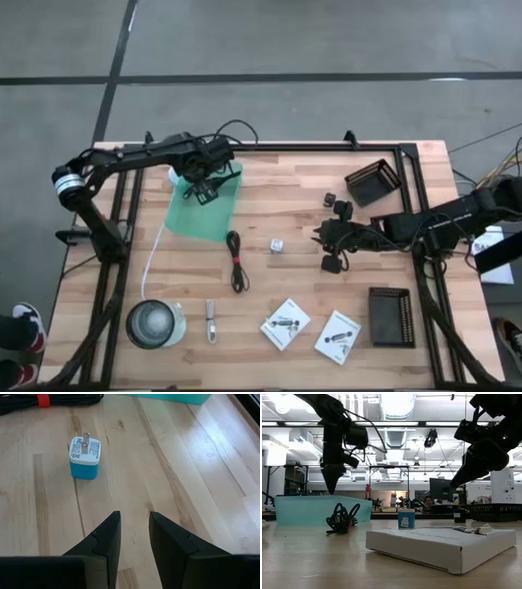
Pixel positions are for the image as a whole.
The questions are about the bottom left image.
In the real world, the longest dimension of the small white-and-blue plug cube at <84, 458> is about 2 in.
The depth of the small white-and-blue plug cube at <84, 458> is 7 in.
